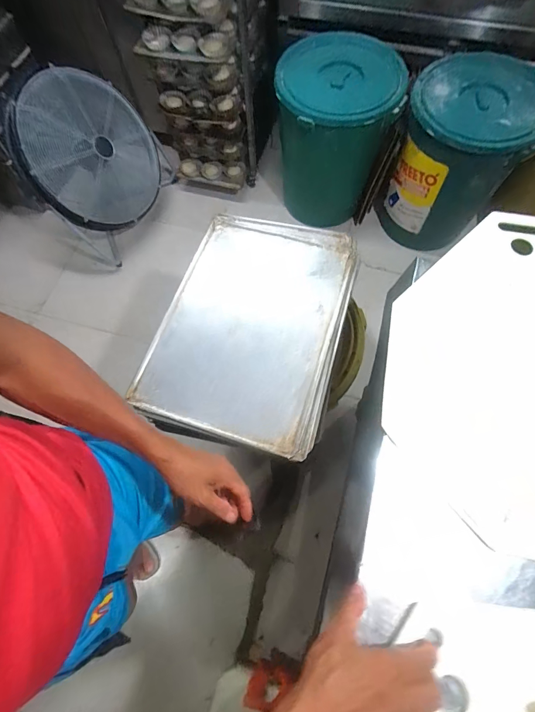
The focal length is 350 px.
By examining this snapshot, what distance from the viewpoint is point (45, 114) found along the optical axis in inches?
49.87

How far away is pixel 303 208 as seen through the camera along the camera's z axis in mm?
1589

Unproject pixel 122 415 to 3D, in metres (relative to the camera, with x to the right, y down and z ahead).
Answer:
(-0.177, 0.072, 0.422)

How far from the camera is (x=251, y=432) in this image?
621 mm

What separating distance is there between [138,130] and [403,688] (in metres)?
1.744

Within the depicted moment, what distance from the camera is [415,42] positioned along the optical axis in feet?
4.289

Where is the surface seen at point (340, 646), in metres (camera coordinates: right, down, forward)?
(0.071, 0.282, 0.335)

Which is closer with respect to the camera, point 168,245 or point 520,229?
point 520,229

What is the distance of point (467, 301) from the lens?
22.16 inches

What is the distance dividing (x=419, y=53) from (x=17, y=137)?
1577 mm

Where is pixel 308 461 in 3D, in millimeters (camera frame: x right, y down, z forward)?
(144, 375, 1229)

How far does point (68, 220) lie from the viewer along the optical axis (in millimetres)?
1413

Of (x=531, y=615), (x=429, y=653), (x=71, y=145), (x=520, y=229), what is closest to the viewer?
(x=429, y=653)

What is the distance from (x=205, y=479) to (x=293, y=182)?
4.667 feet

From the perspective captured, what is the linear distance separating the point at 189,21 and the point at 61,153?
0.665 m

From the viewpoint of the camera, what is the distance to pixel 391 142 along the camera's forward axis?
1247 millimetres

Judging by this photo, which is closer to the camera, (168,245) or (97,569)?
(97,569)

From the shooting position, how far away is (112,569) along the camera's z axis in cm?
49.3

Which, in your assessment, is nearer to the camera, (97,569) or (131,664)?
(97,569)

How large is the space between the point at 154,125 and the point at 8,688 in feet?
6.053

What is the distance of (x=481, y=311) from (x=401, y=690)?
1.641 feet

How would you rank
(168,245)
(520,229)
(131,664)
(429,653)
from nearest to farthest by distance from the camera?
(429,653) → (520,229) → (131,664) → (168,245)

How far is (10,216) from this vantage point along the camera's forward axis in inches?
66.42
